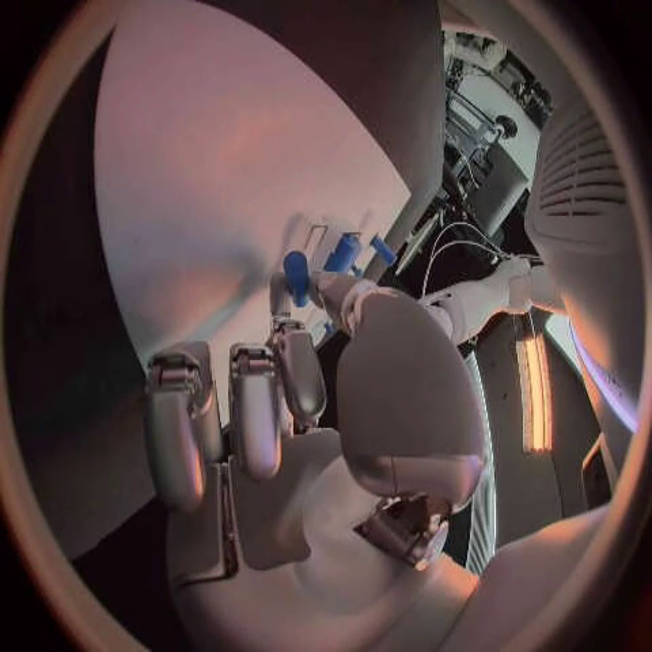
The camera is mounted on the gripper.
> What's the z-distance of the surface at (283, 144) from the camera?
That's 7.3 cm.
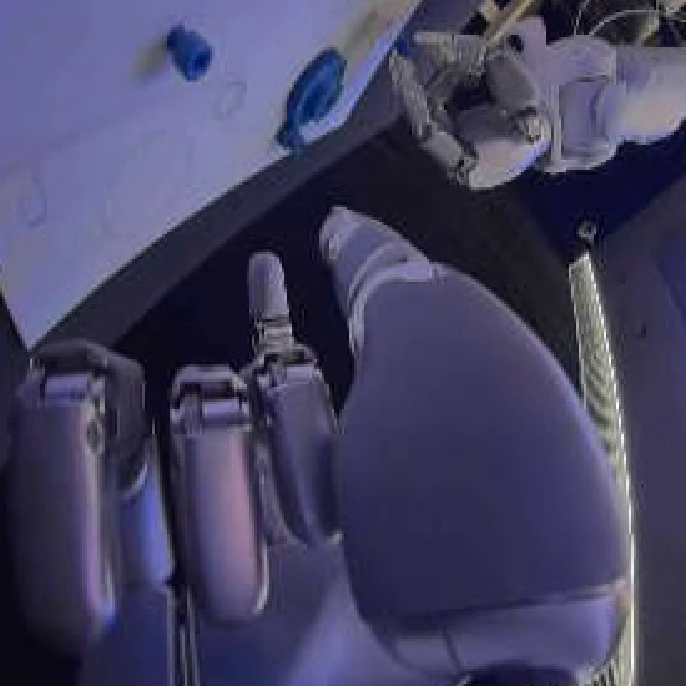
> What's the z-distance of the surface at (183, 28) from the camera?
That's 10.0 cm.
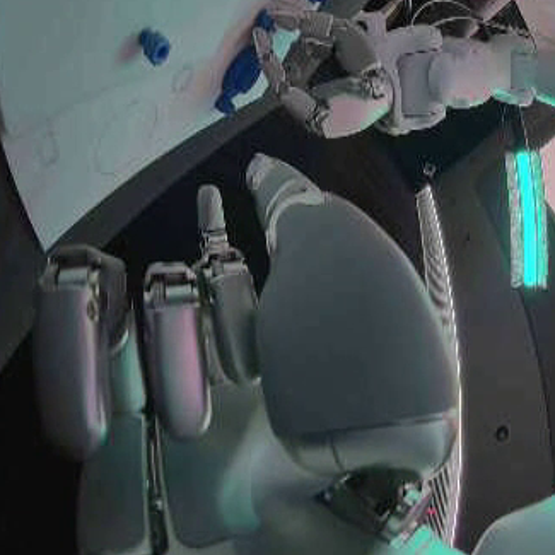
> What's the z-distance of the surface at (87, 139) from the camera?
That's 11.1 cm.
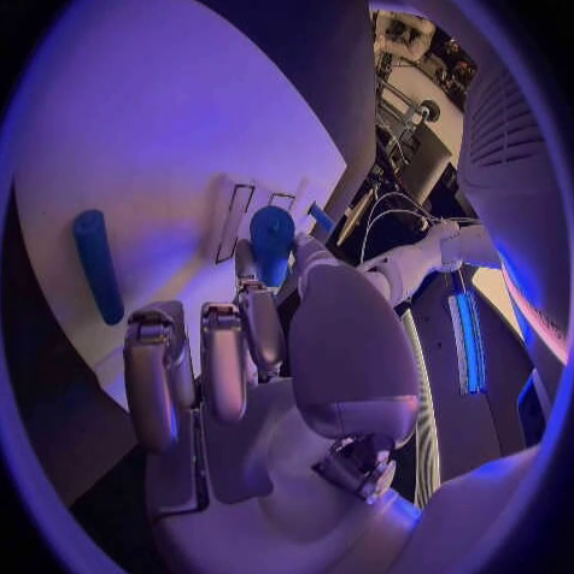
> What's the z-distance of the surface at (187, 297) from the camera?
That's 13.1 cm.
